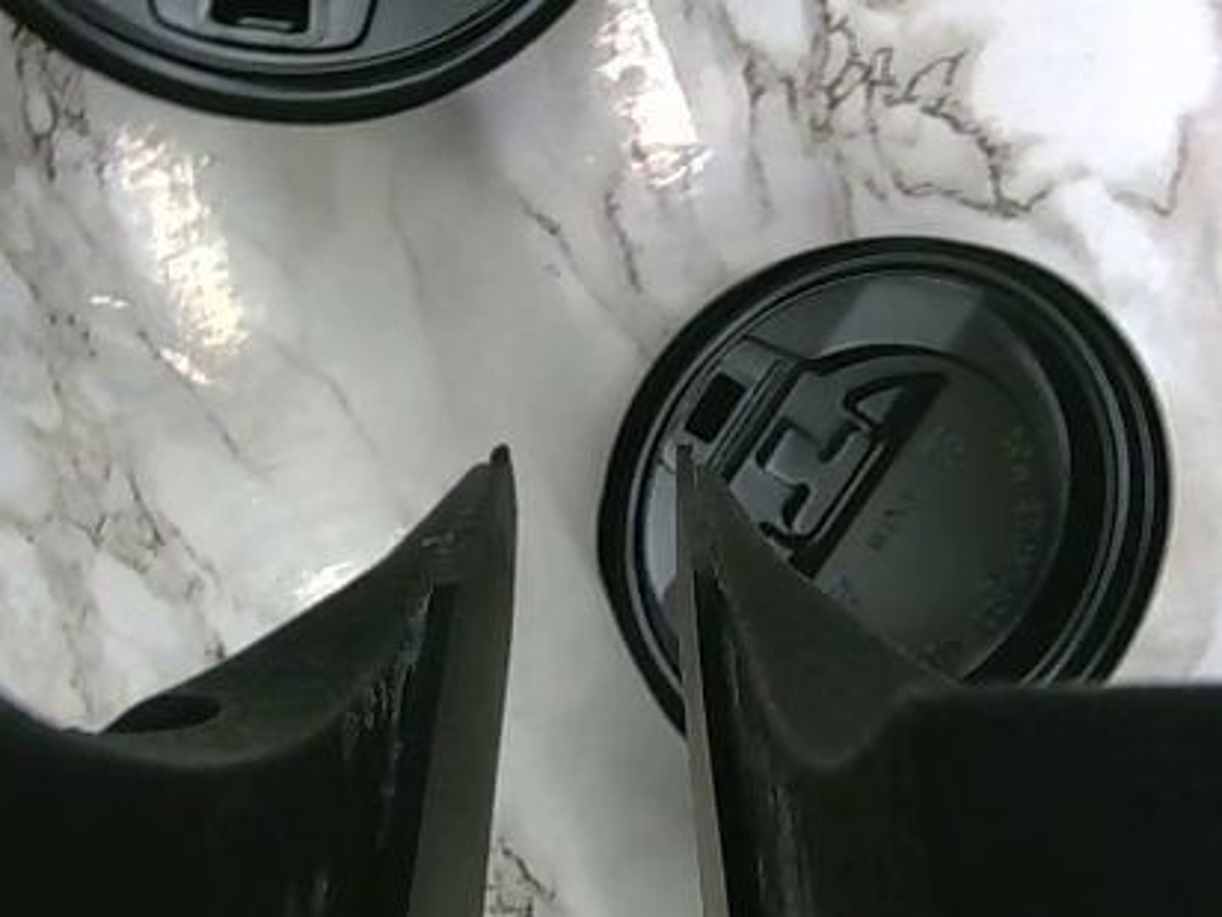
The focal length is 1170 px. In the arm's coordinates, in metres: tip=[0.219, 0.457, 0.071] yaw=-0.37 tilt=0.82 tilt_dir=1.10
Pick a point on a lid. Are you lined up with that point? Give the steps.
Lid: pixel (932, 422)
Where the gripper would land if it went straight down: (571, 434)
Error right in the picture ≈ 0.061 m
Error up in the picture ≈ 0.002 m
Picture right, in the arm's axes = (cos(yaw), sin(yaw)) = (cos(-0.37), sin(-0.37)) = (0.932, -0.362)
Picture up, in the arm's axes = (-sin(yaw), cos(yaw)) = (0.362, 0.932)
Move = error right · picture right + error up · picture up = 0.061 · (0.932, -0.362) + 0.002 · (0.362, 0.932) = (0.058, -0.020) m
Target = tip + move = (0.219, 0.457) + (0.058, -0.020) = (0.277, 0.437) m
Distance to move = √(0.058² + (-0.020)²) = 0.061 m
Lined up (within 0.02 m)? 0.061 ≥ 0.02, so no
